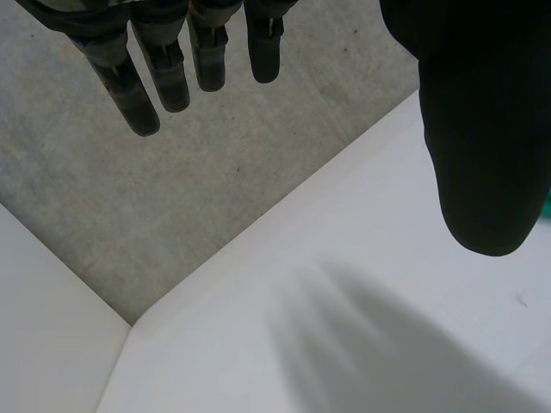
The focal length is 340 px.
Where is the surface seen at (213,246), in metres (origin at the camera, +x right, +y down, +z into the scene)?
(-0.125, 0.074, 0.671)

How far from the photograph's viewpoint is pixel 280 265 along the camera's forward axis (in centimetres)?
40.9

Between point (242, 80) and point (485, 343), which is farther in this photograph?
point (242, 80)

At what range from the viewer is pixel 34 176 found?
58.9 centimetres

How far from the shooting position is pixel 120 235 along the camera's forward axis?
25.03 inches

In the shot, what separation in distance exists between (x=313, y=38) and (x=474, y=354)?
61.6cm

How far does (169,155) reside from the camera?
2.054 feet

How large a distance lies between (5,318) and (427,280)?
1.646 feet

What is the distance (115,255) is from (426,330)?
1.947 feet

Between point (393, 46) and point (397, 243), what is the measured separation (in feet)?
1.76

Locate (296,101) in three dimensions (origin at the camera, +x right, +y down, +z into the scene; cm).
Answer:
(3.9, -21.0, 65.2)

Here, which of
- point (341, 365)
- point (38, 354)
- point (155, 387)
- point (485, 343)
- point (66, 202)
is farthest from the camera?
point (66, 202)

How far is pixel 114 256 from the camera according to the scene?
25.23 inches

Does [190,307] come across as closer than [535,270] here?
No

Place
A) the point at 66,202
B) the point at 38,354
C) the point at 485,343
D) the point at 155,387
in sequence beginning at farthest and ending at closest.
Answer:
the point at 66,202, the point at 38,354, the point at 155,387, the point at 485,343

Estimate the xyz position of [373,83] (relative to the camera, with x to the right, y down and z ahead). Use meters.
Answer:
(0.194, -0.254, 0.674)

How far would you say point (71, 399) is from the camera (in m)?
0.42

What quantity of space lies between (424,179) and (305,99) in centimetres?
37.1

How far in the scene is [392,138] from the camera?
526 millimetres

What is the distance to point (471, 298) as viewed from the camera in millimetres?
194

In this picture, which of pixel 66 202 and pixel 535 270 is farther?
pixel 66 202

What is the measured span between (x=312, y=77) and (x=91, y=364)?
0.61 m

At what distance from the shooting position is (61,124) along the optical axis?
583 millimetres
